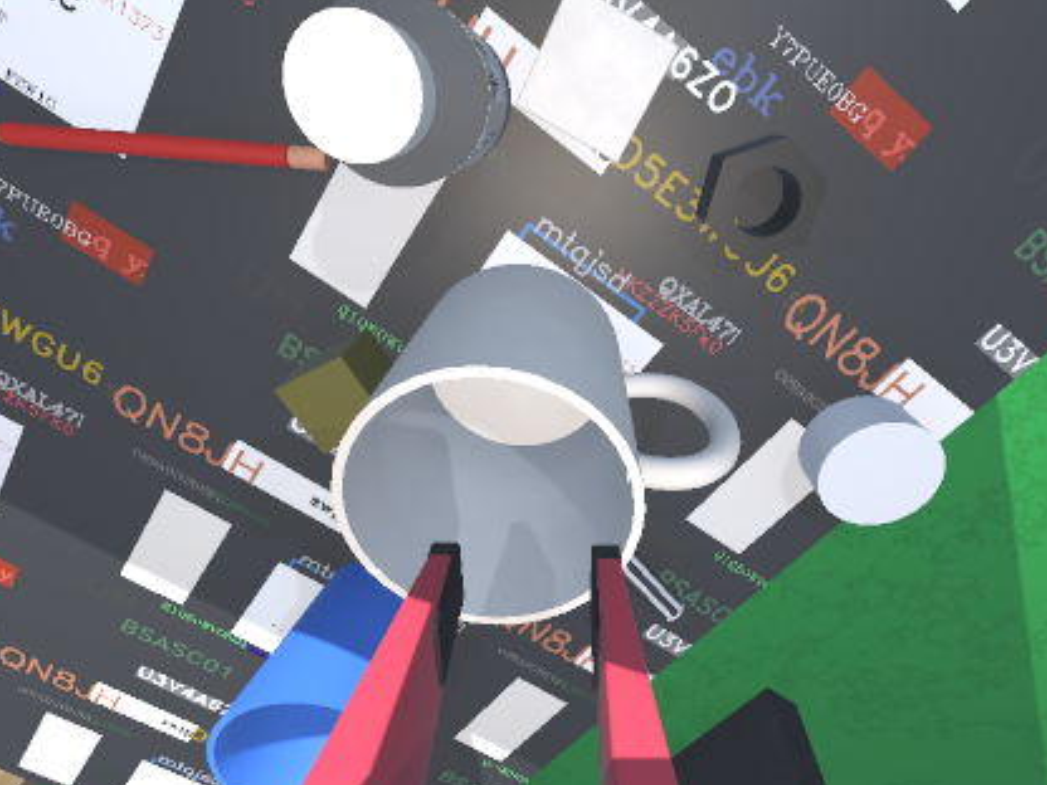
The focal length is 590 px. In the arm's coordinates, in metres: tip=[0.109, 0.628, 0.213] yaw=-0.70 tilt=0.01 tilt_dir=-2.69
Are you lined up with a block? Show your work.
Block: at (595, 71)
Spot straight below the gripper: (549, 357)
Offset right in the image ≈ 0.016 m
Offset up in the image ≈ 0.108 m
Image right, in the arm's axes = (cos(yaw), sin(yaw)) = (cos(-0.70), sin(-0.70)) = (0.765, -0.644)
Image up, in the arm's axes = (-sin(yaw), cos(yaw)) = (0.644, 0.765)
Move = offset right × image right + offset up × image up = 0.016 × (0.765, -0.644) + 0.108 × (0.644, 0.765) = (0.082, 0.072) m
Target = tip + move = (0.109, 0.628) + (0.082, 0.072) = (0.191, 0.700) m
Length of the move = √(0.082² + 0.072²) = 0.109 m
Lined up (within 0.02 m)? 0.109 ≥ 0.02, so no
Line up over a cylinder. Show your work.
Cylinder: at (872, 461)
Spot straight below the gripper: (549, 357)
Offset right in the image ≈ 0.137 m
Offset up in the image ≈ -0.038 m
Image right, in the arm's axes = (cos(yaw), sin(yaw)) = (cos(-0.70), sin(-0.70)) = (0.765, -0.644)
Image up, in the arm's axes = (-sin(yaw), cos(yaw)) = (0.644, 0.765)
Move = offset right × image right + offset up × image up = 0.137 × (0.765, -0.644) + (-0.038) × (0.644, 0.765) = (0.080, -0.117) m
Target = tip + move = (0.109, 0.628) + (0.080, -0.117) = (0.189, 0.511) m
Length of the move = √(0.080² + (-0.117)²) = 0.142 m
Lined up before moving (within 0.02 m)? 0.142 ≥ 0.02, so no
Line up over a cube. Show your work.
Cube: at (335, 388)
Spot straight below the gripper: (549, 357)
Offset right in the image ≈ -0.085 m
Offset up in the image ≈ -0.002 m
Image right, in the arm's axes = (cos(yaw), sin(yaw)) = (cos(-0.70), sin(-0.70)) = (0.765, -0.644)
Image up, in the arm's axes = (-sin(yaw), cos(yaw)) = (0.644, 0.765)
Move = offset right × image right + offset up × image up = -0.085 × (0.765, -0.644) + (-0.002) × (0.644, 0.765) = (-0.066, 0.053) m
Target = tip + move = (0.109, 0.628) + (-0.066, 0.053) = (0.043, 0.681) m
Length of the move = √((-0.066)² + 0.053²) = 0.085 m
Lined up before moving (within 0.02 m)? 0.085 ≥ 0.02, so no
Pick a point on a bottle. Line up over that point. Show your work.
Bottle: at (393, 91)
Spot straight below the gripper: (549, 357)
Offset right in the image ≈ -0.028 m
Offset up in the image ≈ 0.102 m
Image right, in the arm's axes = (cos(yaw), sin(yaw)) = (cos(-0.70), sin(-0.70)) = (0.765, -0.644)
Image up, in the arm's axes = (-sin(yaw), cos(yaw)) = (0.644, 0.765)
Move = offset right × image right + offset up × image up = -0.028 × (0.765, -0.644) + 0.102 × (0.644, 0.765) = (0.044, 0.096) m
Target = tip + move = (0.109, 0.628) + (0.044, 0.096) = (0.153, 0.724) m
Length of the move = √(0.044² + 0.096²) = 0.106 m
Lined up before moving (within 0.02 m)? 0.106 ≥ 0.02, so no
